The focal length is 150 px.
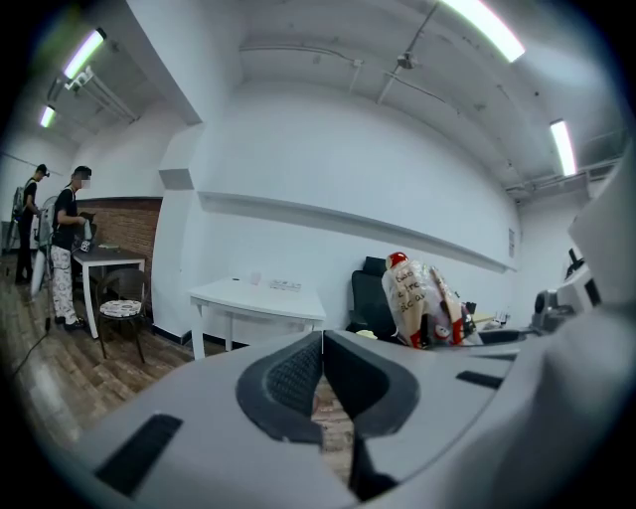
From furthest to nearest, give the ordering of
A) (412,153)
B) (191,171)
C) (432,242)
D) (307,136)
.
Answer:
(432,242)
(412,153)
(307,136)
(191,171)

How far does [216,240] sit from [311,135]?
1331 millimetres

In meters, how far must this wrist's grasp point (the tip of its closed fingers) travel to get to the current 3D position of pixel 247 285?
1.146

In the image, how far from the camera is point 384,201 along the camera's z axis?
4.187 ft

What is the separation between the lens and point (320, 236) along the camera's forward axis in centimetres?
136.8

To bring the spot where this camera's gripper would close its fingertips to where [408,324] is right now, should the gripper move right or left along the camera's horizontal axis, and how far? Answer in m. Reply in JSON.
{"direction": "right", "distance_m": 0.076}

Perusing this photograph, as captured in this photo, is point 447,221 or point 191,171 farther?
point 447,221

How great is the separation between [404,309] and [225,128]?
1.915 metres

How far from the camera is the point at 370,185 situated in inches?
49.47

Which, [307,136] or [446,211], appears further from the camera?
[446,211]

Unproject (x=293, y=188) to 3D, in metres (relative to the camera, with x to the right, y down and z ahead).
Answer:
(-0.217, -0.556, 1.179)

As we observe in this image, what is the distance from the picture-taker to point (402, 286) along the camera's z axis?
0.447ft

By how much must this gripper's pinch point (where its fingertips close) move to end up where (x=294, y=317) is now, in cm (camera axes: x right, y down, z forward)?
(-14.1, 27.9, 64.2)

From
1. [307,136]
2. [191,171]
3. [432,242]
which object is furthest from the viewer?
[432,242]

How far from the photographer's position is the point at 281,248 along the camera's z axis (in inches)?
52.33

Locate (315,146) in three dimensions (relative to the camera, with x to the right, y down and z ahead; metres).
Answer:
(-0.038, -0.987, 1.191)

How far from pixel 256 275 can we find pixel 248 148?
1146 mm

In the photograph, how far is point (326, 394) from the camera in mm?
1045

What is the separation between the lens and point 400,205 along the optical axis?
1.298 metres

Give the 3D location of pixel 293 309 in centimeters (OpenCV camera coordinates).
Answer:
(-14.4, 30.4, 79.5)

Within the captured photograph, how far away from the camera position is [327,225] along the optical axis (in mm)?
1373

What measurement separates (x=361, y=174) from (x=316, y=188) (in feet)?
1.452

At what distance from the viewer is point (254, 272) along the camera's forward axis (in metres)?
1.150

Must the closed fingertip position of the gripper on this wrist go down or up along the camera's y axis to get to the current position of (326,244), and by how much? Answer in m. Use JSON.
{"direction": "up", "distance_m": 0.154}

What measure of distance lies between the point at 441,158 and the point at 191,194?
277.0cm

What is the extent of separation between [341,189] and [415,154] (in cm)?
104.8

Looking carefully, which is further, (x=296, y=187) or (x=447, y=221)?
(x=447, y=221)
